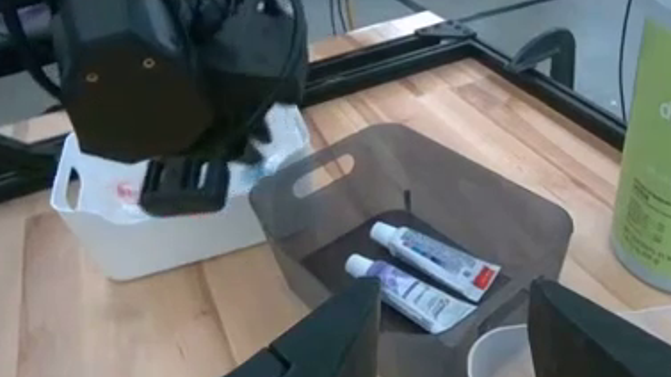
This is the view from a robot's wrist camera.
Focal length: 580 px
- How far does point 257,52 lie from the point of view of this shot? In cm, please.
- Point 257,52 sits about 33.9 centimetres away.
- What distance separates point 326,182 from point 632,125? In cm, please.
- They're about 22.9 centimetres apart.
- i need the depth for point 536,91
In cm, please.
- Roughly 62.4 centimetres.
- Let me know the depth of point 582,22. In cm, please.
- 284.1 centimetres, roughly.
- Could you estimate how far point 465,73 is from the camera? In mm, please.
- Estimated at 698 millimetres.
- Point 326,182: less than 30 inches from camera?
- yes
